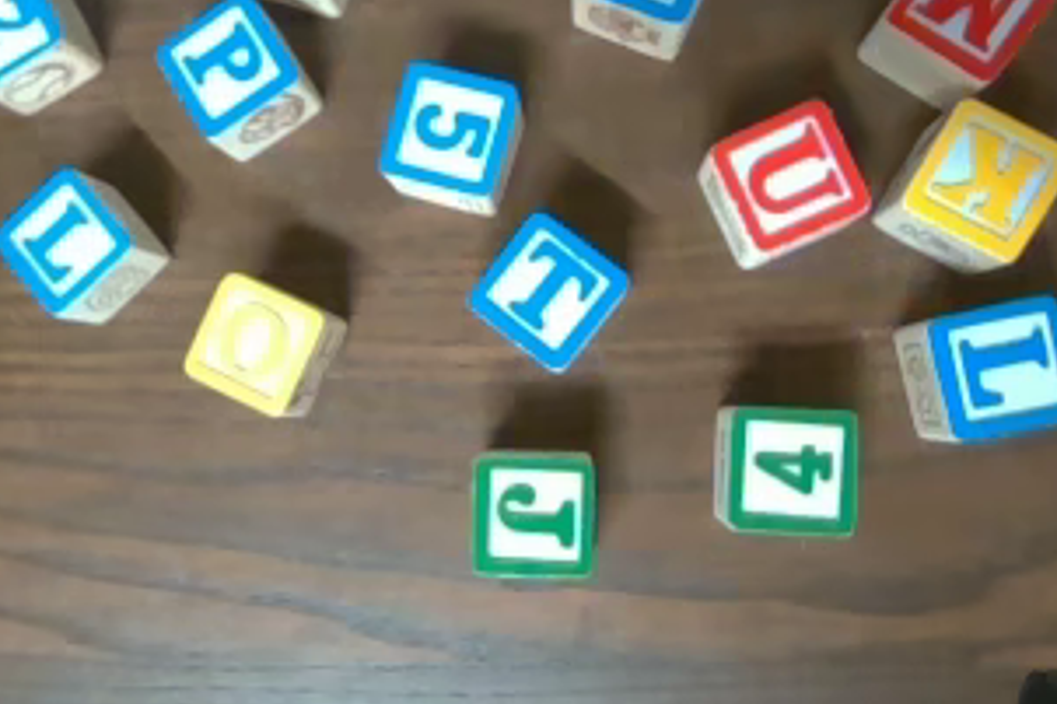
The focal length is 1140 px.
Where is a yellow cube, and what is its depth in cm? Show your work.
Position in the image: (988, 166)
Edge pixels: (913, 151), (1036, 225)
Apparent span = sqrt((1036 - 913)^2 + (225 - 151)^2) = 144 px
Physical span ≈ 3.4 cm
Distance = focal length * physical span / apparent span = 1140 * 3.4 / 144 = 26.9 cm
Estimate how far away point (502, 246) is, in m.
0.318
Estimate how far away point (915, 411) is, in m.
0.296
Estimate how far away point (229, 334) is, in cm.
29.9
